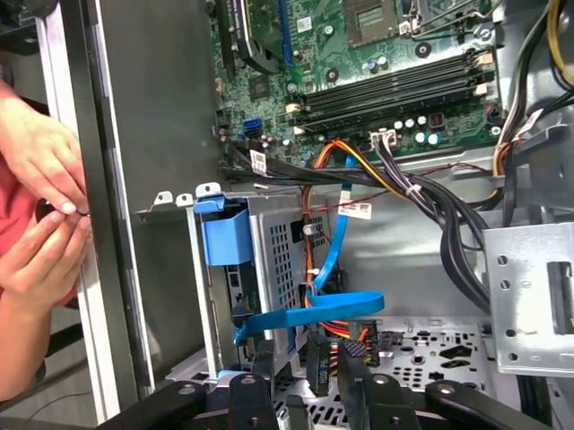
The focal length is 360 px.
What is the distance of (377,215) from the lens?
0.32m

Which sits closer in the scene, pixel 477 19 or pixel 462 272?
pixel 462 272

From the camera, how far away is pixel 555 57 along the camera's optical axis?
0.22 m

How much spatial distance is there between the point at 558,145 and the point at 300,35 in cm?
24.3

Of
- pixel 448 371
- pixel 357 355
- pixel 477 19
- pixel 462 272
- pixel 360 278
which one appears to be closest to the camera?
pixel 357 355

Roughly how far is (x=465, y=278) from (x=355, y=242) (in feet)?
0.50

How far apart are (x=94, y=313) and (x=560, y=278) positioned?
53.2 cm

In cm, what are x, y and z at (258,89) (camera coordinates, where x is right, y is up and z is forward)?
(-2.5, 12.5, 34.2)

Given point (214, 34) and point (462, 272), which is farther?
point (214, 34)

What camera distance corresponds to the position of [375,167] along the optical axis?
250 millimetres

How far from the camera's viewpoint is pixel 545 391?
0.16 metres

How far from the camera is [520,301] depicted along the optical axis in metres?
0.14

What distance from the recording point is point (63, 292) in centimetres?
46.6

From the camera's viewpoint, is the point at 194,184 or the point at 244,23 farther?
the point at 194,184

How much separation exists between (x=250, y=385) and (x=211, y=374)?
12.1cm

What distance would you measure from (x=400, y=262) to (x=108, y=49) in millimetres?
276

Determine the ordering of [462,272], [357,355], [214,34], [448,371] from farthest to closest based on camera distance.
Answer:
[214,34]
[448,371]
[462,272]
[357,355]

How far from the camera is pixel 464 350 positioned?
260 millimetres

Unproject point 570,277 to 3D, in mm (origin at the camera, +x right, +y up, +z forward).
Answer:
(109, -22, 134)

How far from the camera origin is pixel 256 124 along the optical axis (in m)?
0.34

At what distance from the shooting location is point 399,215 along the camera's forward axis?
31.6 centimetres

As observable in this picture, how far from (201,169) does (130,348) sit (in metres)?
0.16

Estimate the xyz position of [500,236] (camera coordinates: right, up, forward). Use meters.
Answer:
(0.087, -0.007, 0.142)
